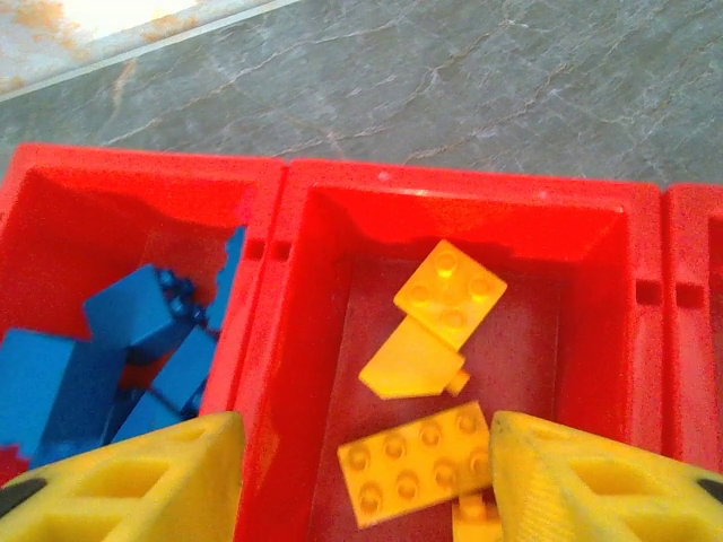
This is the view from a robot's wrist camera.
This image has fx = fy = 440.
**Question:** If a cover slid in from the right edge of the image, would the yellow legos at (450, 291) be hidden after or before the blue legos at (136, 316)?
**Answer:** before

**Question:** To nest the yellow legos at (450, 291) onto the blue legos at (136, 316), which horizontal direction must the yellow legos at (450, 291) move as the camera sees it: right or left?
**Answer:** left

